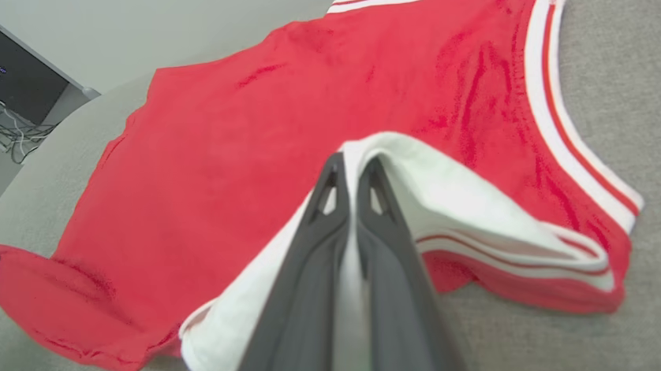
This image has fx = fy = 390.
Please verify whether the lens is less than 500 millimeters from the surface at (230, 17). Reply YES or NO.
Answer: NO.
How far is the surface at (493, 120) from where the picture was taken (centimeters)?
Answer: Estimated at 19.3 centimeters.
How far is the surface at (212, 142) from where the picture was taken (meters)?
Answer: I'd estimate 0.311 meters.
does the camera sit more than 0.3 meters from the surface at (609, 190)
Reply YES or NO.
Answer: NO.
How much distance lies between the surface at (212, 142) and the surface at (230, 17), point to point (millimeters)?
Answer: roughly 587 millimeters
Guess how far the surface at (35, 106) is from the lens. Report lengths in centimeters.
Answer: Roughly 208.9 centimeters.
